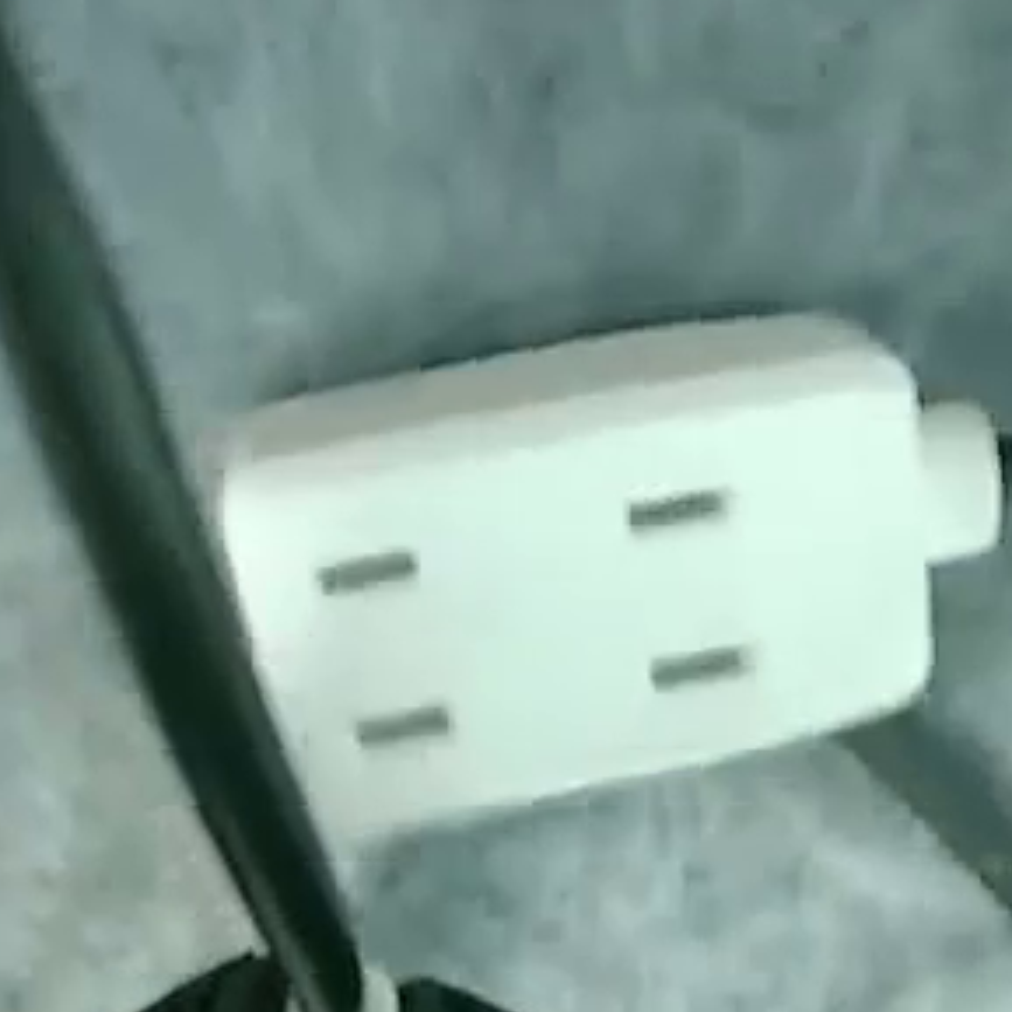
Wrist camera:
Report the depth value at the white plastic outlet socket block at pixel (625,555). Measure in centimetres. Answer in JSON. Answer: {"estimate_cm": 11.0}
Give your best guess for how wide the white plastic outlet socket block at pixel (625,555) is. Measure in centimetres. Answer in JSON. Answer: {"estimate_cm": 3.2}
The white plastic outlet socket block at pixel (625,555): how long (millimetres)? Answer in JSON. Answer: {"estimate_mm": 55}
